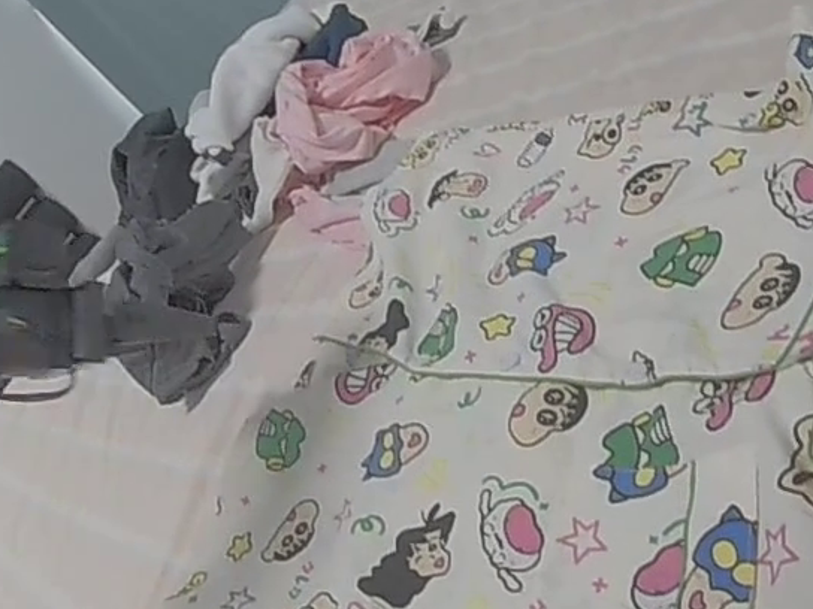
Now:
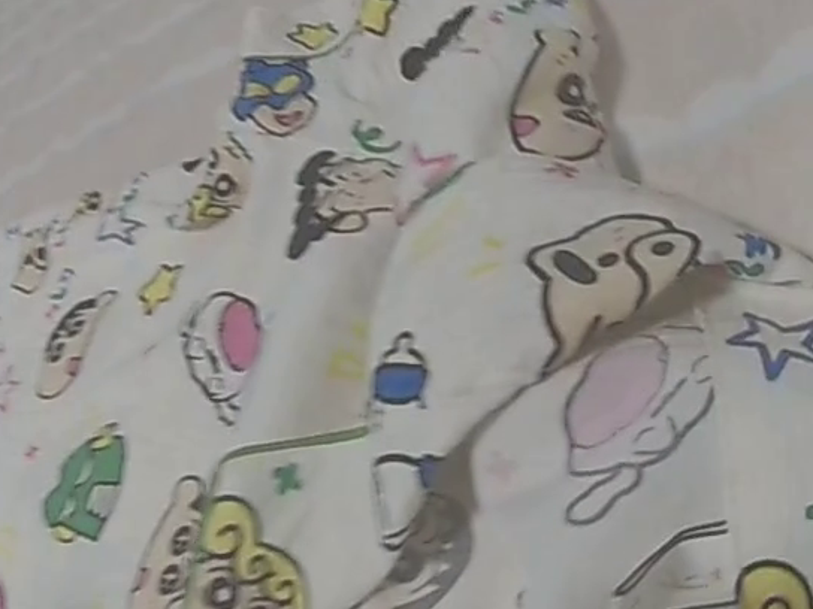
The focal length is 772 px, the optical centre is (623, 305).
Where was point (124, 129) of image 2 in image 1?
[667, 70]
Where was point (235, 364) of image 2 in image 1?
[807, 199]
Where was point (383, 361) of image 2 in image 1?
out of view
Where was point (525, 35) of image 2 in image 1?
out of view
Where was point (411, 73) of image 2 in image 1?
out of view
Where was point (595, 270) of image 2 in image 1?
out of view
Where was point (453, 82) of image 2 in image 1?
out of view
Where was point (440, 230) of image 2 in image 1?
out of view
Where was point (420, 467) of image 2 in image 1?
out of view
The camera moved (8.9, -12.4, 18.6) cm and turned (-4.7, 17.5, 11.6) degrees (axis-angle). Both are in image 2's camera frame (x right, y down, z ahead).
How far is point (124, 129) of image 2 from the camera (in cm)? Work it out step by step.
In image 1: (667, 70)
Lens distortion: too large to triangulate
Depth by eye ~ 37.6 cm
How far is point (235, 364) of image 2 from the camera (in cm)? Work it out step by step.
In image 1: (807, 199)
Lens distortion: too large to triangulate
Depth by eye ~ 24.7 cm
